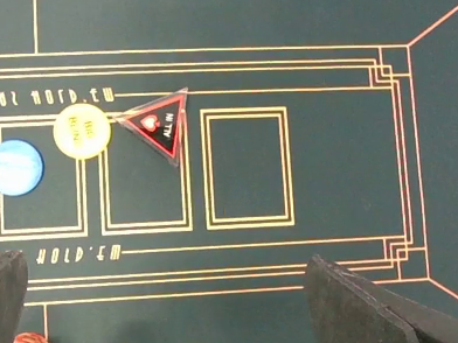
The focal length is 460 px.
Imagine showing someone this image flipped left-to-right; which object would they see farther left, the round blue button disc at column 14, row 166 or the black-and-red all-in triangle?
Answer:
the black-and-red all-in triangle
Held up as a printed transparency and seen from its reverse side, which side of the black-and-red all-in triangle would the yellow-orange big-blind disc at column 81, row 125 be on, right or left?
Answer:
right
